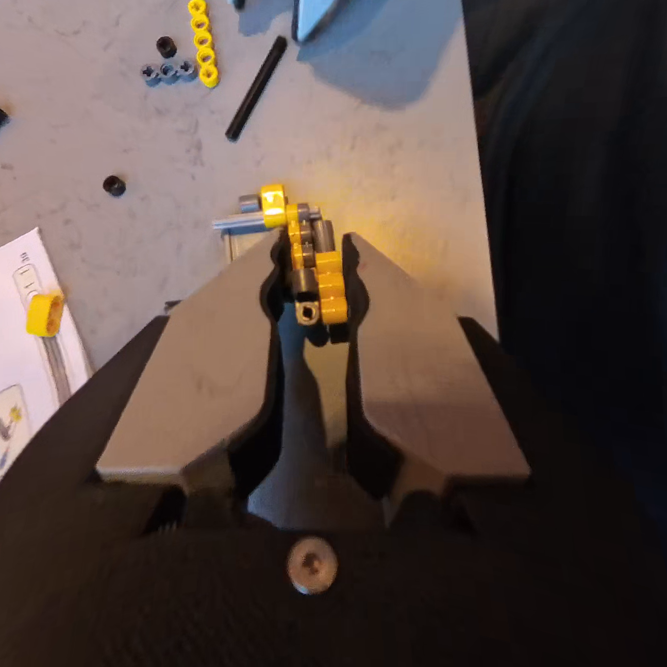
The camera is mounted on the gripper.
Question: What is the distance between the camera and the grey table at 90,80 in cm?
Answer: Estimated at 15.9 centimetres.

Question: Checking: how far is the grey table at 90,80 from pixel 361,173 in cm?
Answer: 12.4 centimetres

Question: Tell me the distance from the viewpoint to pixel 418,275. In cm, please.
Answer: Approximately 15.1 centimetres.

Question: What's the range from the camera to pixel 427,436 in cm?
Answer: That's 7.3 centimetres.

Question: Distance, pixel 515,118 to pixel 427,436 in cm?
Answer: Close to 15.3 centimetres.

